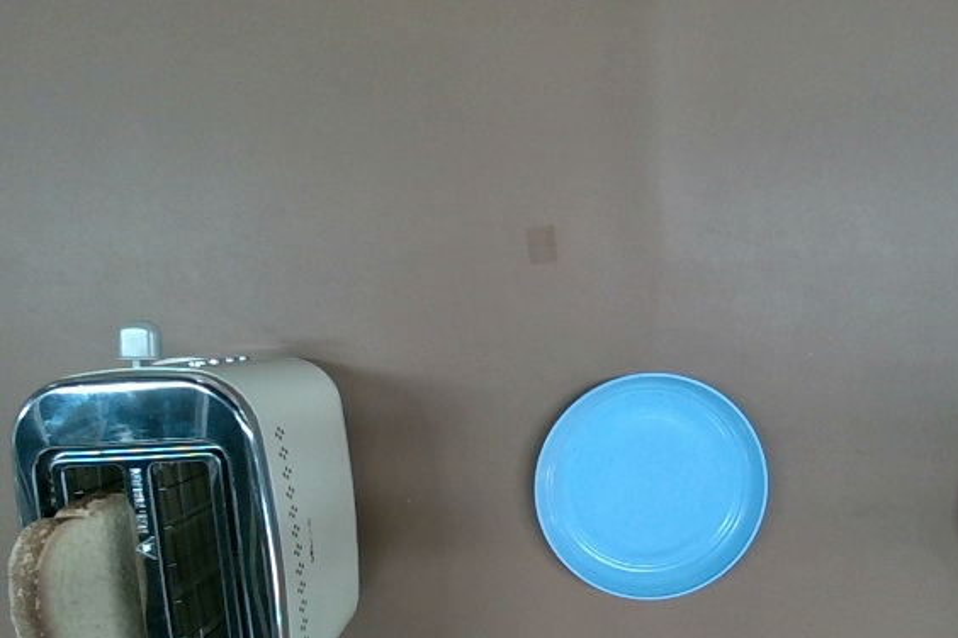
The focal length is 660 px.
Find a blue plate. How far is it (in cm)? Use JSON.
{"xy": [651, 470], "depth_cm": 57.3}
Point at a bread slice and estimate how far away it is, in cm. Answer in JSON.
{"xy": [77, 593], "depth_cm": 37.9}
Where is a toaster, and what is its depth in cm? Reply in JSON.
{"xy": [225, 448], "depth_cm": 39.1}
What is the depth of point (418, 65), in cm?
53.1
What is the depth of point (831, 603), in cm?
59.8
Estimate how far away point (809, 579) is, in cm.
59.5
